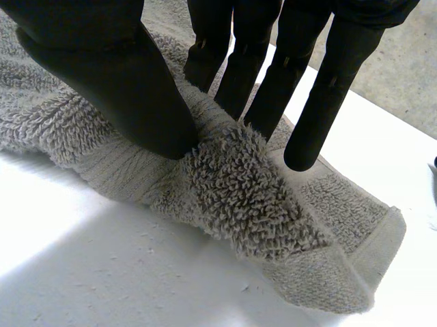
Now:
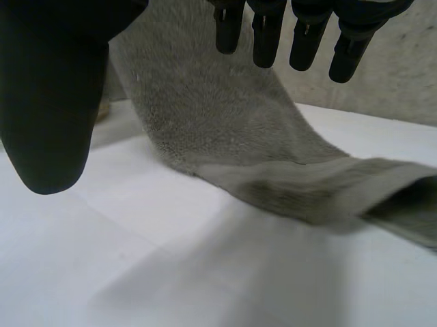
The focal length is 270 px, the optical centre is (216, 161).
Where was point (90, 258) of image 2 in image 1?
out of view
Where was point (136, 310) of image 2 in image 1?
out of view
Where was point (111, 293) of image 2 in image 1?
out of view
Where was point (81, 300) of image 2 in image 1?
out of view
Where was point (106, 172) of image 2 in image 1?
out of view
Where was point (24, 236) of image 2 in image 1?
out of view
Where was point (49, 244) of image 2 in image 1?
out of view
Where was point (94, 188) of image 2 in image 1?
out of view
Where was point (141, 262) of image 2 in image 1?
out of view
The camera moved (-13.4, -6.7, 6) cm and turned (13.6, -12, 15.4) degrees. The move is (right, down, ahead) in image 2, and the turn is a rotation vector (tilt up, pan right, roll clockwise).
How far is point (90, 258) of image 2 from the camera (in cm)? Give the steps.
Match in image 1: out of view, so can't triangulate
Estimated depth ≈ 23.8 cm
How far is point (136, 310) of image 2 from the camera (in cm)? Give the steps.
Match in image 1: out of view, so can't triangulate
Estimated depth ≈ 19.9 cm
